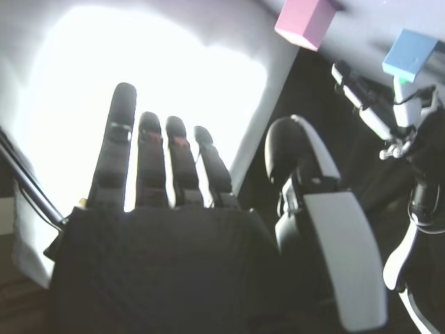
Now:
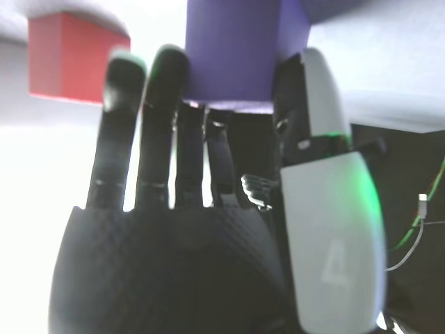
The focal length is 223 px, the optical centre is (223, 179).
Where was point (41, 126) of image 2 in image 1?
[148, 12]
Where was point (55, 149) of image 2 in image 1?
[153, 38]
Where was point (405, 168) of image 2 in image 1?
out of view
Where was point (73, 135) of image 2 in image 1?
[170, 30]
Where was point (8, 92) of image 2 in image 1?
out of view
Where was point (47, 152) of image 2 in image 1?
[147, 38]
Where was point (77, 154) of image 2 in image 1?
[168, 50]
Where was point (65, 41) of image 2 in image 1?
out of view
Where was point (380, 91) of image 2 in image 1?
out of view
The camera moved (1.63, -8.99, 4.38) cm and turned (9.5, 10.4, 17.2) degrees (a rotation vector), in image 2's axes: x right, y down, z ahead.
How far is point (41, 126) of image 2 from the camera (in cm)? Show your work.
Match in image 1: (148, 12)
Lens distortion: too large to triangulate
Depth: about 34.8 cm
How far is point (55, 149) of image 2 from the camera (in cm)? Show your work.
Match in image 1: (153, 38)
Lens distortion: too large to triangulate
Depth: about 37.6 cm
